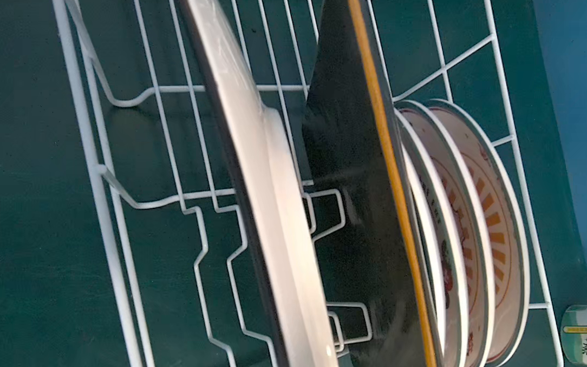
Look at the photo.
Any idea how far the surface at (18,244) is from the surface at (400,149)?

10.2 inches

Range to the surface at (474,217)?

7.2 inches

Is the surface at (396,263) less than 2 inches away from where the picture was taken? (yes/no)

no

In this picture, how far from the camera is the surface at (18,244)?

9.9 inches

Checking: how far is the surface at (400,149) from my camera right now?

4.9 inches

what is distance of the surface at (53,187) to the camera

10.6 inches

